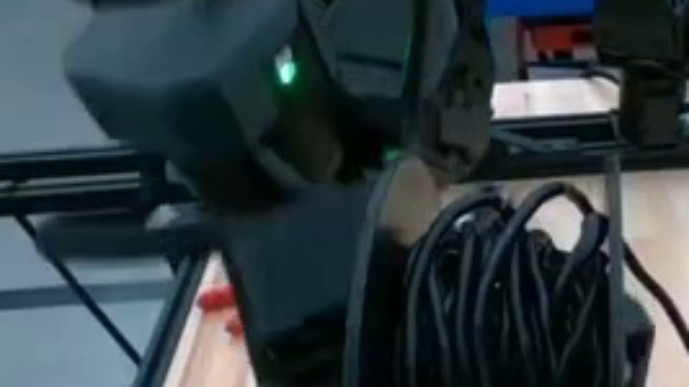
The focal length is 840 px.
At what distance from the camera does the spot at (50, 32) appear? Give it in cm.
The spot at (50, 32) sits about 331.4 cm away.

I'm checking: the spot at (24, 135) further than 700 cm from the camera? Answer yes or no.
no

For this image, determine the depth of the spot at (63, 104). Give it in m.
2.787 m or so.

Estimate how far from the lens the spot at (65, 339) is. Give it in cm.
The camera is 185.5 cm from the spot at (65, 339).

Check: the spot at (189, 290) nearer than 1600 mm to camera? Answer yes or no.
yes

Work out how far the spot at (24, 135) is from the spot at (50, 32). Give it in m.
It's about 0.773 m.

